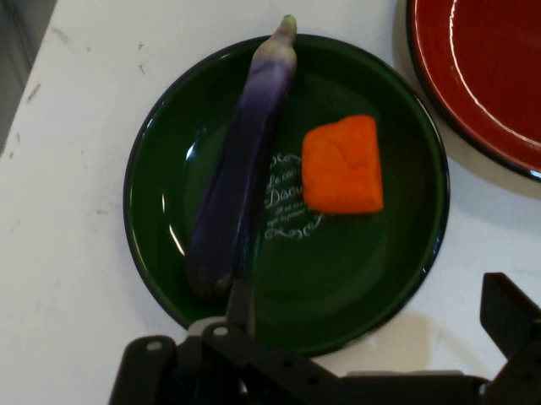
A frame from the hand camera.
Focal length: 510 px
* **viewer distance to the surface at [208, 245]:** 34.2 centimeters.
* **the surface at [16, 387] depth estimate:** 39.2 centimeters.
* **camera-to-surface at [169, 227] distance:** 38.4 centimeters.
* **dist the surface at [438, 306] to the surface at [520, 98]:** 15.4 centimeters.
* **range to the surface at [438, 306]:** 34.6 centimeters.
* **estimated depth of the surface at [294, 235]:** 37.2 centimeters.
